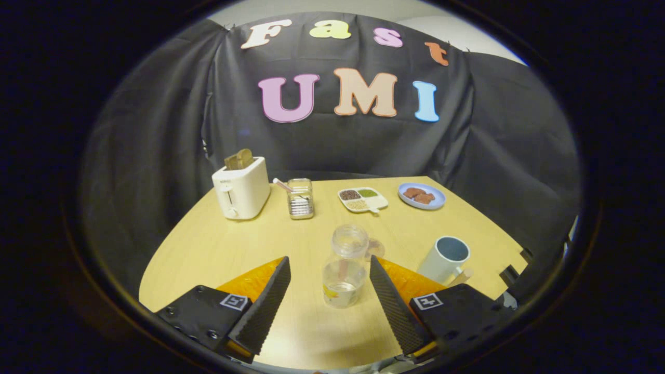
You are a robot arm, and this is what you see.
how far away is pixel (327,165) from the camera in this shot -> 0.848 m.
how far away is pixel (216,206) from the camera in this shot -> 0.515 m.
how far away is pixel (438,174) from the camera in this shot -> 0.958 m.
